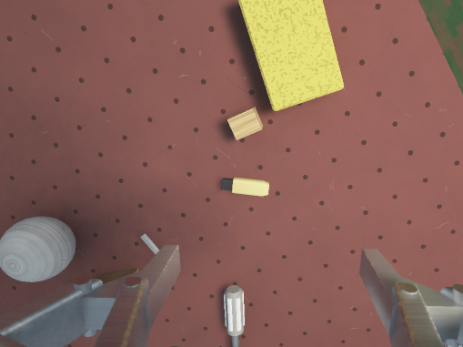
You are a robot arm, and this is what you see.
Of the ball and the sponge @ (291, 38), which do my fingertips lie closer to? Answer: the sponge
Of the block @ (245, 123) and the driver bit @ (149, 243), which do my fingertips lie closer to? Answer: the block
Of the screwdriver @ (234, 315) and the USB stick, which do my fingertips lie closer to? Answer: the USB stick
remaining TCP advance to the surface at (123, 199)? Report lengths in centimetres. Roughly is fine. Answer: 21 centimetres
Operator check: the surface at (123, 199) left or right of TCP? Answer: left
